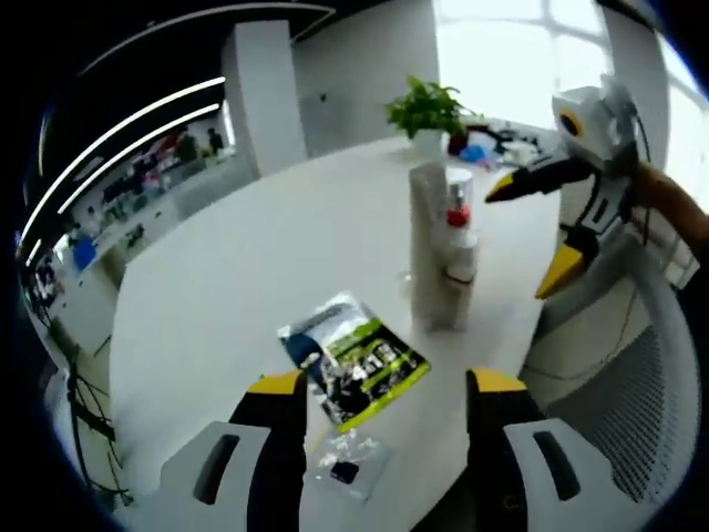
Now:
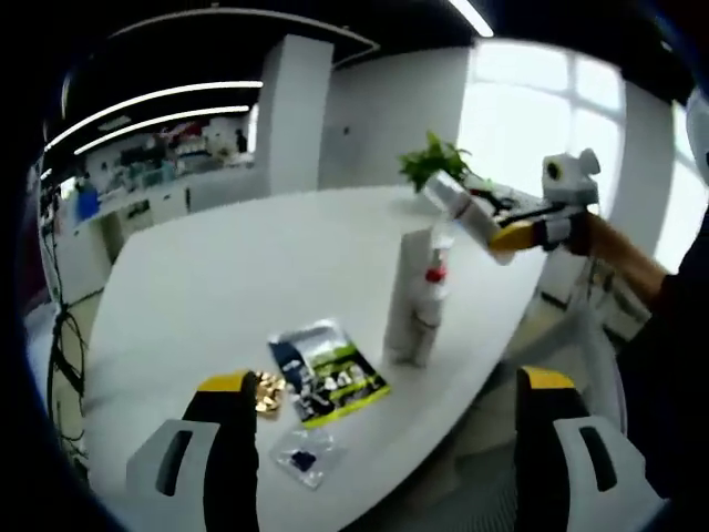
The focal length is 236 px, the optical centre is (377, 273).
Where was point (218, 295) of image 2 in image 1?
[220, 298]
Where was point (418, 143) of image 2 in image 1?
[400, 91]
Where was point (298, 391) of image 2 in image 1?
[323, 390]
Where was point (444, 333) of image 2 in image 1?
[480, 284]
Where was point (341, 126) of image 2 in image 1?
[317, 95]
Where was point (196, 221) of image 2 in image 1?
[189, 228]
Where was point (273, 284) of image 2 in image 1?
[275, 269]
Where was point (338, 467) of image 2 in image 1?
[385, 472]
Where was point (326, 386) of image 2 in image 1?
[354, 376]
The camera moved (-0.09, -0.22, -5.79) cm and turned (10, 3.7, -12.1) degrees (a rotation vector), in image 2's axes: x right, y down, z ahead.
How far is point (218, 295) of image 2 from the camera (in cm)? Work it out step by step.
In image 1: (220, 298)
Lens distortion: too large to triangulate
Depth by eye ≈ 37.7 cm
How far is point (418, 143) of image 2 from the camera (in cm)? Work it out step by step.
In image 1: (400, 91)
Lens distortion: too large to triangulate
Depth by eye ≈ 230.1 cm
